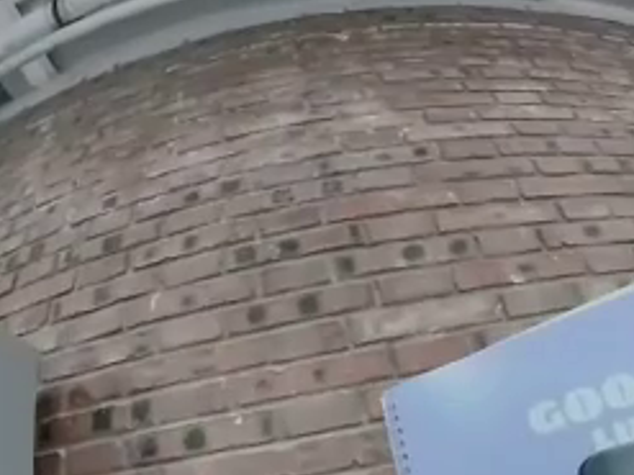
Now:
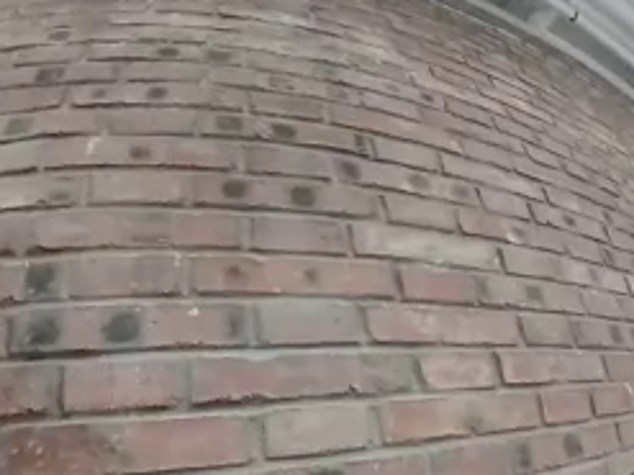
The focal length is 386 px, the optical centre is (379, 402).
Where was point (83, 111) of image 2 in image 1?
[142, 272]
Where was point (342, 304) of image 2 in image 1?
[346, 392]
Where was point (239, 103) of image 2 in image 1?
[251, 231]
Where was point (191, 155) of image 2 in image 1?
[222, 292]
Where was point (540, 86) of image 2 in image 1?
[557, 75]
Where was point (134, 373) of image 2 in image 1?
[206, 469]
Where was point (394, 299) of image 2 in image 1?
[390, 377]
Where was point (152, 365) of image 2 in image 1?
[216, 463]
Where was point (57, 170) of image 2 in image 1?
[135, 328]
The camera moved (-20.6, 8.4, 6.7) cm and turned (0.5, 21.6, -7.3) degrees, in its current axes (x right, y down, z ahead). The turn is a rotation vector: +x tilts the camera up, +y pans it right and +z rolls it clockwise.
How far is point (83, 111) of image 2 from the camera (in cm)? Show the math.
Match in image 1: (142, 272)
Lens distortion: too large to triangulate
Depth by eye ≈ 36.0 cm
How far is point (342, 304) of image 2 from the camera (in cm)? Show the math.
Match in image 1: (346, 392)
Lens distortion: small
Without the rotation = (346, 392) rotated by (-0.5, -21.6, 7.3) degrees = (189, 380)
Shift in x = 189 - 342 = -153 px
Pixels from centre = 189 - 379 = -190 px
Depth = (focal length * move right - pixels from centre * move ahead) / shift = (386 * (-20.6) - (-190) * 6.7) / (-153) = (-7951.6 - (-1273)) / (-153) = -6678.6 / (-153) = 43.7 cm
